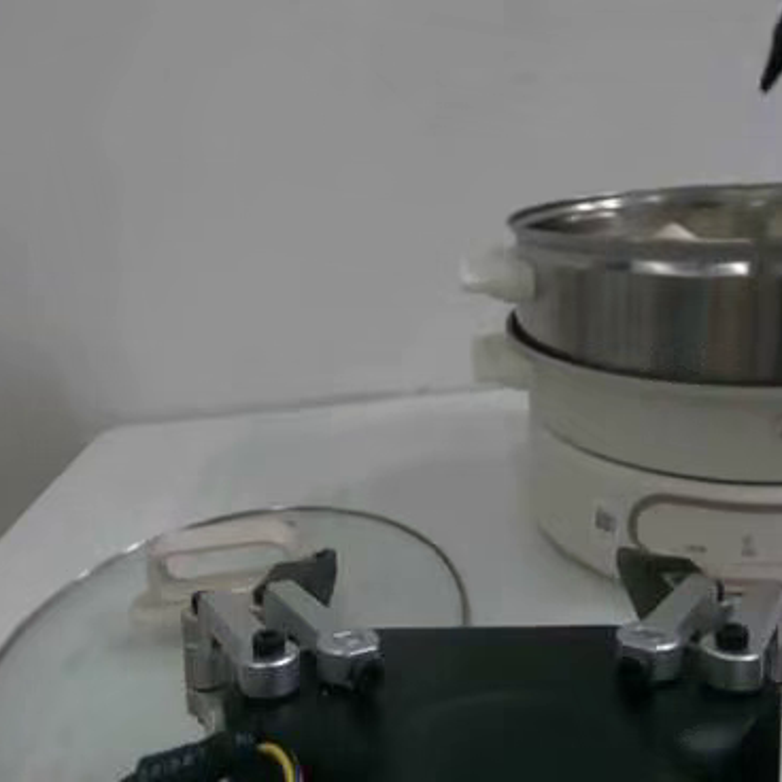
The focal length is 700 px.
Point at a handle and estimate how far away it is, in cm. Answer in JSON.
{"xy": [494, 273], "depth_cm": 43.6}
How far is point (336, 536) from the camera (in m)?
0.522
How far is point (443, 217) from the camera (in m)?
0.736
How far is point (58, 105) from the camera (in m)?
0.670
